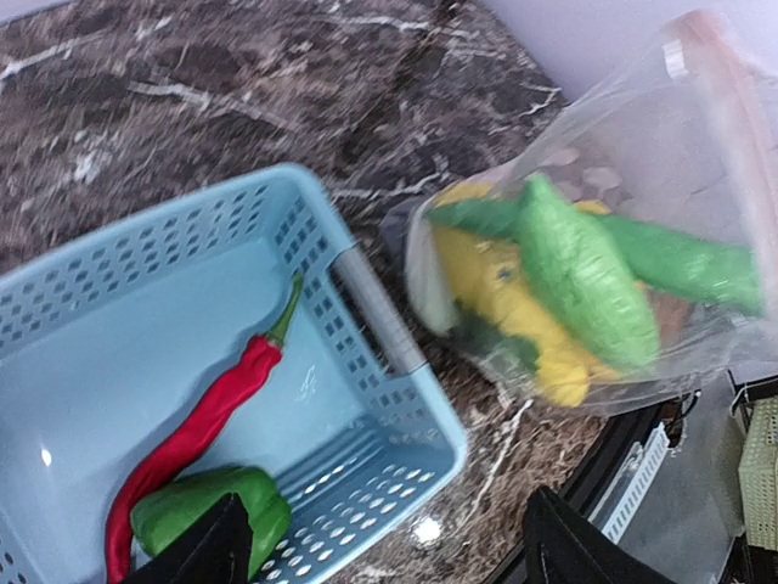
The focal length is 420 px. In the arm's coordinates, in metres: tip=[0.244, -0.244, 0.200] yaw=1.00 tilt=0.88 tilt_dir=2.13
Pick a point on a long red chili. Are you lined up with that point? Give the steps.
Long red chili: at (241, 382)
Going straight down, the gripper lands at: (270, 471)
Gap right in the image ≈ -0.015 m
Gap up in the image ≈ 0.053 m
Image right, in the arm's axes = (cos(yaw), sin(yaw)) = (cos(1.00), sin(1.00)) = (0.540, 0.841)
Image up, in the arm's axes = (-sin(yaw), cos(yaw)) = (-0.841, 0.540)
Move = gap right · image right + gap up · image up = -0.015 · (0.540, 0.841) + 0.053 · (-0.841, 0.540) = (-0.053, 0.016) m
New position = tip + move = (0.244, -0.244) + (-0.053, 0.016) = (0.191, -0.228) m
Distance to move = √((-0.053)² + 0.016²) = 0.055 m
Lined up (within 0.02 m)? 0.055 ≥ 0.02, so no
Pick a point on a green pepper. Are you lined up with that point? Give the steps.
Green pepper: at (163, 514)
Going straight down, the gripper lands at: (270, 471)
Gap right in the image ≈ -0.060 m
Gap up in the image ≈ -0.024 m
Image right, in the arm's axes = (cos(yaw), sin(yaw)) = (cos(1.00), sin(1.00)) = (0.540, 0.841)
Image up, in the arm's axes = (-sin(yaw), cos(yaw)) = (-0.841, 0.540)
Move = gap right · image right + gap up · image up = -0.060 · (0.540, 0.841) + (-0.024) · (-0.841, 0.540) = (-0.012, -0.063) m
New position = tip + move = (0.244, -0.244) + (-0.012, -0.063) = (0.232, -0.307) m
Distance to move = √((-0.012)² + (-0.063)²) = 0.064 m
Lined up (within 0.02 m)? 0.064 ≥ 0.02, so no
